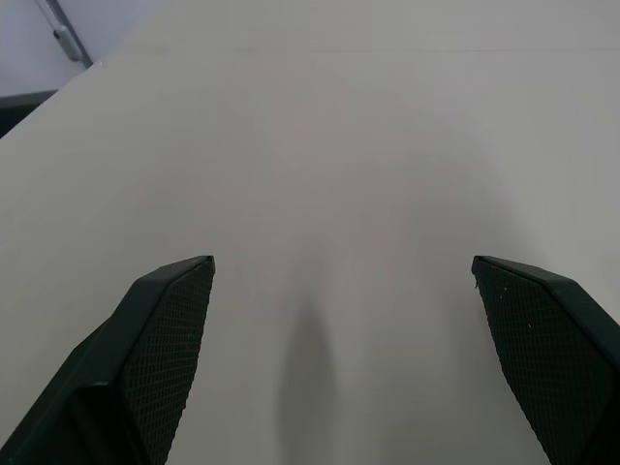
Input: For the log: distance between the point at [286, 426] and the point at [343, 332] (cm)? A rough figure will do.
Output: 4
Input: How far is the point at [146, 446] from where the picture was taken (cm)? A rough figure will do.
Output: 6
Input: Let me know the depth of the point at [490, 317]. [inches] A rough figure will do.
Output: 4
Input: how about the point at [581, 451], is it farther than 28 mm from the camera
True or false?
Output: True.
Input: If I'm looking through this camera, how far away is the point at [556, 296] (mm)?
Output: 69
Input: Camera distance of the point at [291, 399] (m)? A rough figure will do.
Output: 0.13
